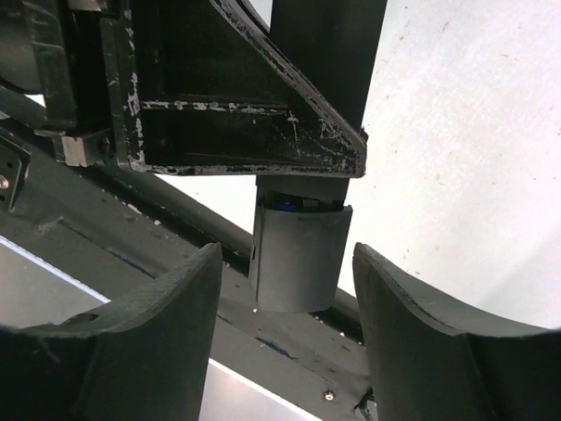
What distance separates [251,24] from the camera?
11.0 cm

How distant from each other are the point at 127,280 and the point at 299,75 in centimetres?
32.4

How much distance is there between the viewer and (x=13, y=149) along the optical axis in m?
0.328

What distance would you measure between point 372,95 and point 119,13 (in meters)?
0.202

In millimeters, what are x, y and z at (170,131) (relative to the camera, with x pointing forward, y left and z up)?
(124, 38, 27)

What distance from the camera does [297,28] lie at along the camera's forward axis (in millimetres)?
116

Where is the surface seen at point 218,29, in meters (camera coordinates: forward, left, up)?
(0.110, 0.019, 0.055)

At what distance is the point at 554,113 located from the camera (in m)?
0.247

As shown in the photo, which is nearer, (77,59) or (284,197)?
(77,59)

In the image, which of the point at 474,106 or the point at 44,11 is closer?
the point at 44,11

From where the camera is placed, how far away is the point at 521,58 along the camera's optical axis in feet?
0.779

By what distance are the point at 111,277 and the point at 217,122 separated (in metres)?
0.310

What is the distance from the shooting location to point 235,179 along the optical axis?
31.1 cm

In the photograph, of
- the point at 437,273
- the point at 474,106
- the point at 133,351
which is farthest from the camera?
the point at 437,273

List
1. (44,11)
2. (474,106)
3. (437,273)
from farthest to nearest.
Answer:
1. (437,273)
2. (474,106)
3. (44,11)

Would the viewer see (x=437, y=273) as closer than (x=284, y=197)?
No

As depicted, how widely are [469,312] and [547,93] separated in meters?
0.241

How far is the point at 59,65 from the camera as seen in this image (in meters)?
0.101

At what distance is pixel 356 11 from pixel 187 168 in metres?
0.075

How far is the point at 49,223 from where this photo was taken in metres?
0.360

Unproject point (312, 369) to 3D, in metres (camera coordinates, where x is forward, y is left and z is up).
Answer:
(0.381, -0.033, -0.168)

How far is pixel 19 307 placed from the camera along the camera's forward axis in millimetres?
426

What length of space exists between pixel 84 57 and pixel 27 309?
428mm
